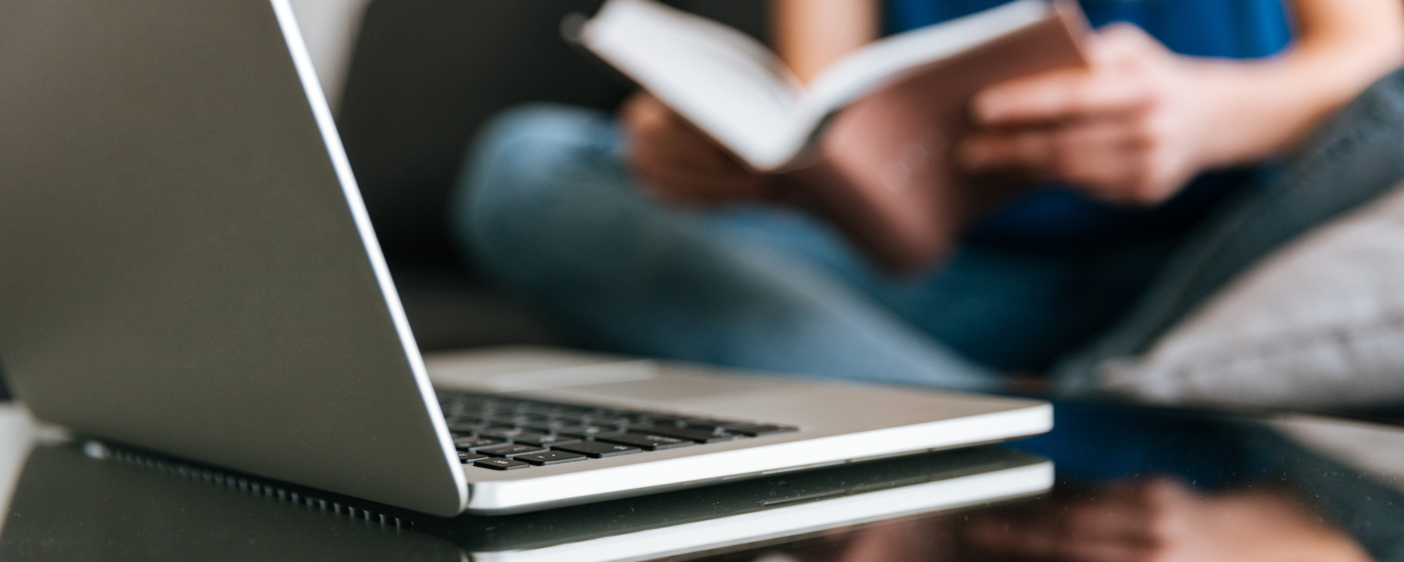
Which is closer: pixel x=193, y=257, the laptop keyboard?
pixel x=193, y=257
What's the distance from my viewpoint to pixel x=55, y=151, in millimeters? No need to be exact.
438
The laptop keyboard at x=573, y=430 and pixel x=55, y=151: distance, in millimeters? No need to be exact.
185
